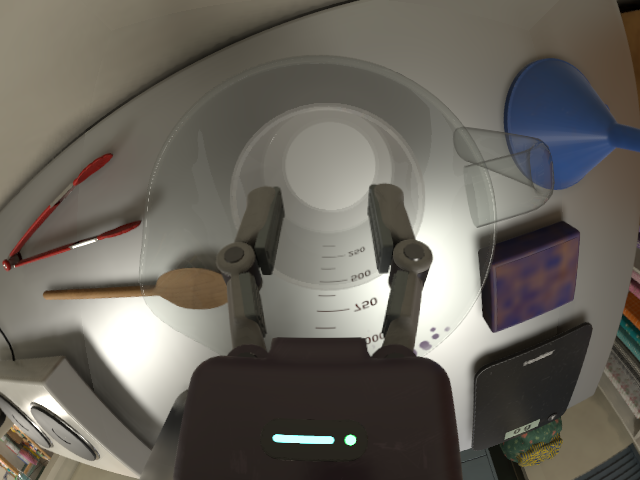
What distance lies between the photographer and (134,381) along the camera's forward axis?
13.79 inches

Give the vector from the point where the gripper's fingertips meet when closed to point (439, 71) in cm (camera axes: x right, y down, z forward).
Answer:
(8.6, -11.5, 7.4)

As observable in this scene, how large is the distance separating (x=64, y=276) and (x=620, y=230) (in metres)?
0.65

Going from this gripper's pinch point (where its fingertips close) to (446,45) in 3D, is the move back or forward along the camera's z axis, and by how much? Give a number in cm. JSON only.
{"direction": "forward", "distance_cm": 6.5}

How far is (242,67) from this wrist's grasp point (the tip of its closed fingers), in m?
0.15

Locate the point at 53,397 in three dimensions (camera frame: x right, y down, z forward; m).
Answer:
(-0.387, 0.229, 0.289)

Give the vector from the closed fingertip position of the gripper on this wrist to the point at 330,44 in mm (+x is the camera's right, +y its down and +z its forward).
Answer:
(6, -130, 72)

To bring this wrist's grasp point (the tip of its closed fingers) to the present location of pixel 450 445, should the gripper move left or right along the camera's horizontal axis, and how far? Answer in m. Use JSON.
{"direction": "right", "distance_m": 0.022}

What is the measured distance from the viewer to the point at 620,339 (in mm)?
1156

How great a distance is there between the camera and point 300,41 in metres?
0.19

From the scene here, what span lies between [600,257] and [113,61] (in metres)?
0.47

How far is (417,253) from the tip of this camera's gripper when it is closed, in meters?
0.04

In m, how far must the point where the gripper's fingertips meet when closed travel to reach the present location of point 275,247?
0.02

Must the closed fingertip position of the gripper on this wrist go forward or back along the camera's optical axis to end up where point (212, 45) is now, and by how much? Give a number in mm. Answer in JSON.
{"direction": "forward", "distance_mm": 73}

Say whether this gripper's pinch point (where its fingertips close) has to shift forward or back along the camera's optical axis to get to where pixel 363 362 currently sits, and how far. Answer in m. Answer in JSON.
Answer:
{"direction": "back", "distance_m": 0.060}

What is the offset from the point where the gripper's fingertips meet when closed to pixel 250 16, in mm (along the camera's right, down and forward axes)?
(-48, -139, 45)

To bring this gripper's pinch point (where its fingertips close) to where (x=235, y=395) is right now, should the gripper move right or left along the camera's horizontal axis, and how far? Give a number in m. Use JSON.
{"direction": "left", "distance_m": 0.018}

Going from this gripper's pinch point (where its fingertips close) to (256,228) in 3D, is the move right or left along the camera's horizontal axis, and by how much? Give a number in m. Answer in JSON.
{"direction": "left", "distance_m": 0.024}

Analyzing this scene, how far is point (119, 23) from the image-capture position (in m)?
0.10

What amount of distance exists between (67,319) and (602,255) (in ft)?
2.20
